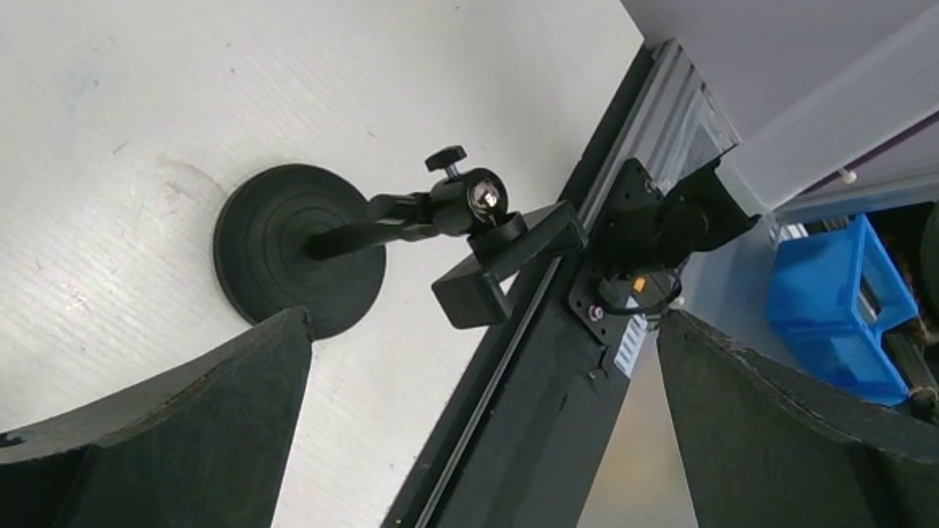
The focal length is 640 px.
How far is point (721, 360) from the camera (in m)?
0.110
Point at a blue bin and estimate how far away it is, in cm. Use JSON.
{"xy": [833, 335], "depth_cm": 76.9}
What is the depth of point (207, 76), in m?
0.381
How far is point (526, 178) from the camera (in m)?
0.558
